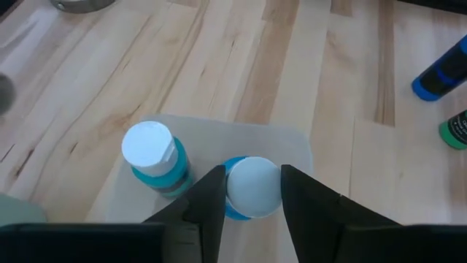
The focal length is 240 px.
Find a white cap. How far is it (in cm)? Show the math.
Position in the image: (149, 150)
Opposite edges: (137, 124), (162, 175)
Apparent size = sqrt((162 - 137)^2 + (175 - 124)^2) = 57 px
Real size: about 3.0 cm
Distance = focal length * real size / apparent size = 240 * 3.0 / 57 = 12.6 cm
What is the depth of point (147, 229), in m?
0.034
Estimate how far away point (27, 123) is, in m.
0.237
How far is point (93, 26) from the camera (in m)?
0.296
